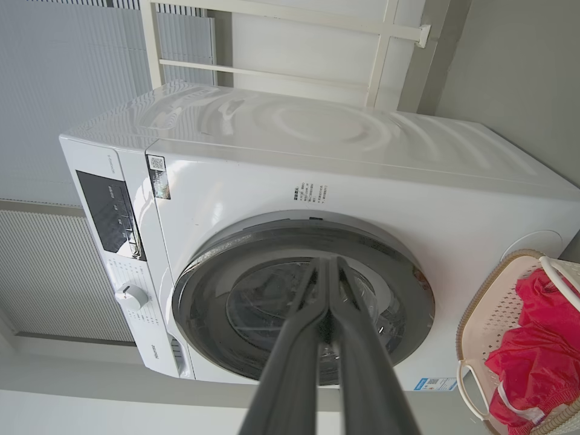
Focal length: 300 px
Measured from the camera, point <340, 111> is 66.3 cm away.
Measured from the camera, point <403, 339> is 54.2 cm away.
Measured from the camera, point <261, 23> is 99.7 cm away.
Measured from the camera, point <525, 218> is 40.8 cm away.
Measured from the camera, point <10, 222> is 147.4 cm away.
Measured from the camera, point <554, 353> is 36.6 cm away.
